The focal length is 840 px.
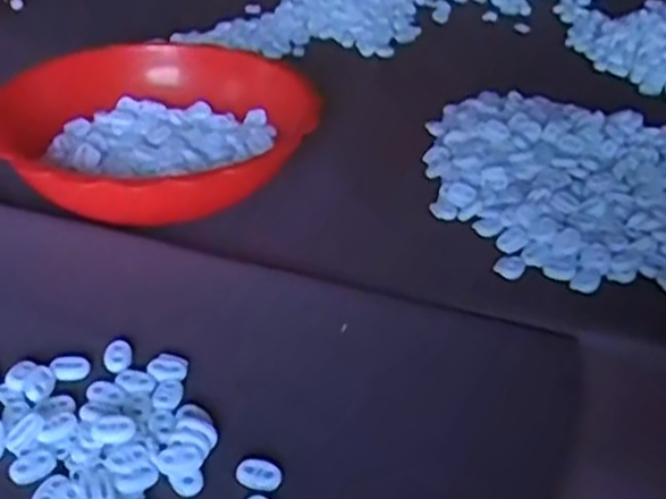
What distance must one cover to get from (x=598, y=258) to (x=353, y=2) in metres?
0.52

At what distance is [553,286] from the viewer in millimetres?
578

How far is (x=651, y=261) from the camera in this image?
592 mm

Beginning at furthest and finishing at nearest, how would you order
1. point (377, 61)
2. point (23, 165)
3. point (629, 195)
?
1. point (377, 61)
2. point (629, 195)
3. point (23, 165)

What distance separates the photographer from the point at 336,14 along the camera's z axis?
0.97 meters

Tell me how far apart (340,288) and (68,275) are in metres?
0.18

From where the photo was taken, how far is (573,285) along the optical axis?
58.2 cm

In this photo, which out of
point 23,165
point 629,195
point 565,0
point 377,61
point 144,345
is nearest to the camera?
point 144,345

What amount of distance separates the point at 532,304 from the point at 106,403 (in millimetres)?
283

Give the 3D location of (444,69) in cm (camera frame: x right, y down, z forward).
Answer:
(13.3, -21.5, 101.2)

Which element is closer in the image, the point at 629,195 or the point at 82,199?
the point at 82,199

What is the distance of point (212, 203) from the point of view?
1.838ft

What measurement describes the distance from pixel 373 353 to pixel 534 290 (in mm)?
142

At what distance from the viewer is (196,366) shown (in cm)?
47.4

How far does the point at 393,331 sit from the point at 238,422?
126 mm

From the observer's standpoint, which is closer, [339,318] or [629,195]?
[339,318]

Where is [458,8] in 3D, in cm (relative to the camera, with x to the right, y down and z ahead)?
(16.0, -30.6, 107.5)

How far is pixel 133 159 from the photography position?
2.094 ft

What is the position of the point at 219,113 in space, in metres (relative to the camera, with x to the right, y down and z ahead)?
(-0.097, -0.115, 0.714)

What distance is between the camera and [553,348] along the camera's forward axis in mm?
535

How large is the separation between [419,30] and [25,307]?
619 mm

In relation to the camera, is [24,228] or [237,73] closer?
[24,228]

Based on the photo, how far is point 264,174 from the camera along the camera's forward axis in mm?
570
